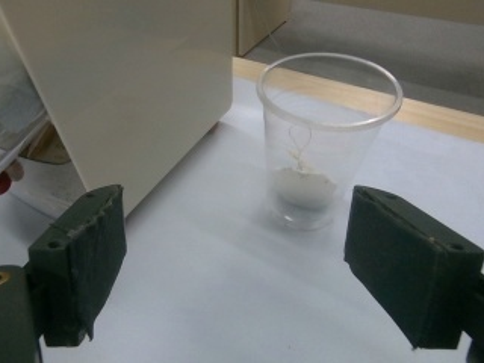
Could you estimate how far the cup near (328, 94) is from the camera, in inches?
7.9
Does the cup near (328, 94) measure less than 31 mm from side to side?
No.
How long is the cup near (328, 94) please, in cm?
9.5
